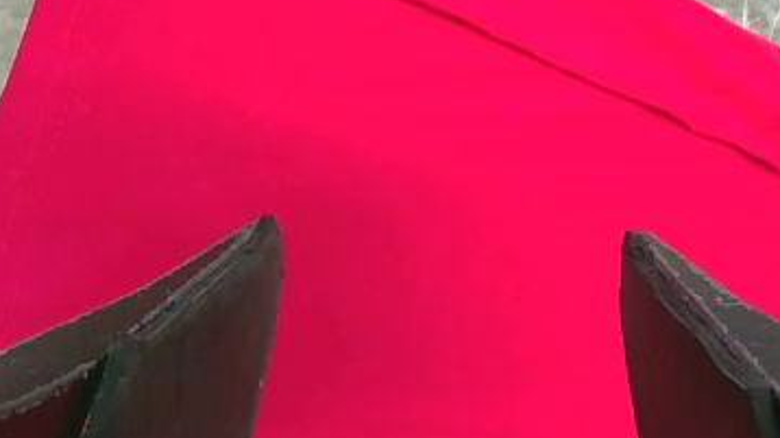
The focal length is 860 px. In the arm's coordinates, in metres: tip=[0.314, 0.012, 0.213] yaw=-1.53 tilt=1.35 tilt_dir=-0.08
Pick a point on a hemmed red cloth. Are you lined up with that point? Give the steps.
Hemmed red cloth: at (290, 25)
Going straight down, the gripper lands at: (204, 394)
Error right in the picture: about 0.011 m
Error up in the picture: about 0.158 m
Picture right, in the arm's axes = (cos(yaw), sin(yaw)) = (cos(-1.53), sin(-1.53)) = (0.041, -0.999)
Picture up, in the arm's axes = (-sin(yaw), cos(yaw)) = (0.999, 0.041)
Move = error right * picture right + error up * picture up = 0.011 * (0.041, -0.999) + 0.158 * (0.999, 0.041) = (0.158, -0.005) m
New position = tip + move = (0.314, 0.012) + (0.158, -0.005) = (0.472, 0.007) m
Distance to move = sqrt(0.158^2 + (-0.005)^2) = 0.158 m
Lined up (within 0.02 m)? 0.158 >= 0.02, so no
